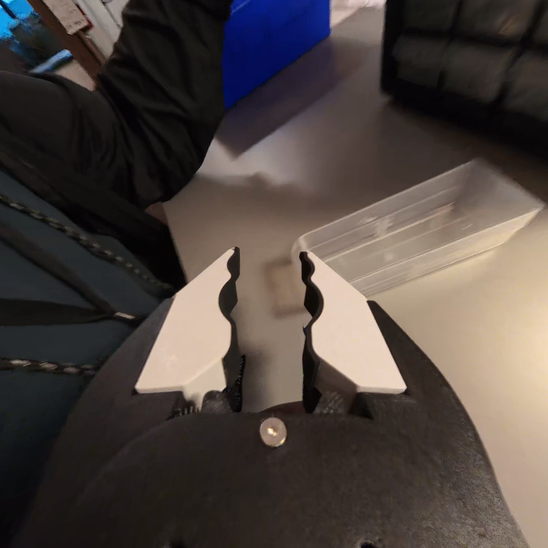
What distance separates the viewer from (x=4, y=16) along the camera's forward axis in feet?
10.460

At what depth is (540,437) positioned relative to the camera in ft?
0.409

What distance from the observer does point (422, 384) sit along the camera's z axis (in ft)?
0.214

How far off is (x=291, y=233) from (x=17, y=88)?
29.4cm

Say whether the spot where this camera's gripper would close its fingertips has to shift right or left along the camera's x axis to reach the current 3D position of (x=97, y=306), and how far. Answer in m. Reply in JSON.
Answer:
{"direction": "left", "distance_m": 0.151}

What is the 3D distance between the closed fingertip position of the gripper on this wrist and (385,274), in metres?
0.086

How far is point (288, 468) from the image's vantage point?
0.045 metres

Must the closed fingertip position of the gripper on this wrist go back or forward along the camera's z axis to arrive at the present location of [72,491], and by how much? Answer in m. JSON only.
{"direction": "back", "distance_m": 0.108}

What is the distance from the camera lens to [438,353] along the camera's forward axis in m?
0.156

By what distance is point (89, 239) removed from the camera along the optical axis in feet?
0.759

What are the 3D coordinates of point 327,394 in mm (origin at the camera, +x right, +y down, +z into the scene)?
(14, 32, 61)

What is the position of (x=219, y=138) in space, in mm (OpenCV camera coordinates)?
(-92, -229, 388)

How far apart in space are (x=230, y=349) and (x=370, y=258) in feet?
0.550

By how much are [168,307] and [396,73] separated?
13.97 inches

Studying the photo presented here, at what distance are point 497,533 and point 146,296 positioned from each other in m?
0.280

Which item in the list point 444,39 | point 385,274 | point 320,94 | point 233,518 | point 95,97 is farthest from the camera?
point 320,94

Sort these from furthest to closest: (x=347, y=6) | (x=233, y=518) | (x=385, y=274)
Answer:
(x=347, y=6), (x=385, y=274), (x=233, y=518)

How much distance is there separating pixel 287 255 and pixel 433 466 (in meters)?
0.196

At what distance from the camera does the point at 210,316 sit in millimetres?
85

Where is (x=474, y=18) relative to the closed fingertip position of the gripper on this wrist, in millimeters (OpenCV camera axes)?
(165, -193, 34)

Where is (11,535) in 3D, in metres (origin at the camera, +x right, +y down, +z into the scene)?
(-0.140, 0.140, 0.123)

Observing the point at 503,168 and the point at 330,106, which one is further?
the point at 330,106

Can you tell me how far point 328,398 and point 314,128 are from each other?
0.349 m

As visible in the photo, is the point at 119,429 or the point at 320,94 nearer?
the point at 119,429

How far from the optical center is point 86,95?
0.820 ft

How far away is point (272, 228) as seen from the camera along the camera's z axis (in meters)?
0.256

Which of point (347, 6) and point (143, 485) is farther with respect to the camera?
point (347, 6)
